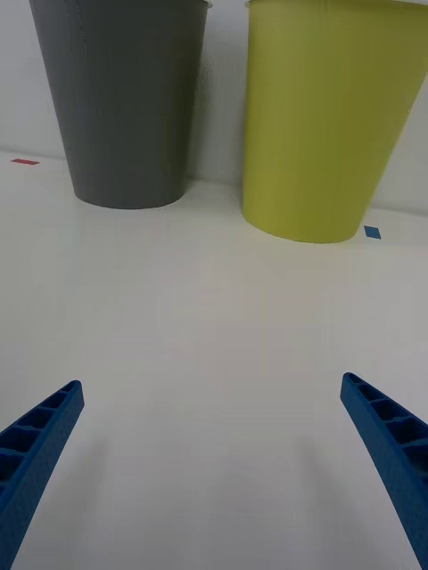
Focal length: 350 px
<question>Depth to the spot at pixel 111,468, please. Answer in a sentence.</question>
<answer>The camera is 17.5 centimeters from the spot at pixel 111,468.</answer>
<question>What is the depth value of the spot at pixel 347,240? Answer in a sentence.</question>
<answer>The camera is 43.1 centimeters from the spot at pixel 347,240.</answer>
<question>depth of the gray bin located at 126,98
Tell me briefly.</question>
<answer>Estimated at 37.5 centimeters.</answer>
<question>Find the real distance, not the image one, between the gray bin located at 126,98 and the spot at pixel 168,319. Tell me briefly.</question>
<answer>Estimated: 25.7 centimeters.</answer>
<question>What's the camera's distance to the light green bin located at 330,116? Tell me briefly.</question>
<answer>Roughly 33.3 centimeters from the viewpoint.</answer>
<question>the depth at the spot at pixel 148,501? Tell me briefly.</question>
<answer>Looks like 16.4 centimeters.</answer>
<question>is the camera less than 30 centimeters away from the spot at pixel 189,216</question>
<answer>No.</answer>
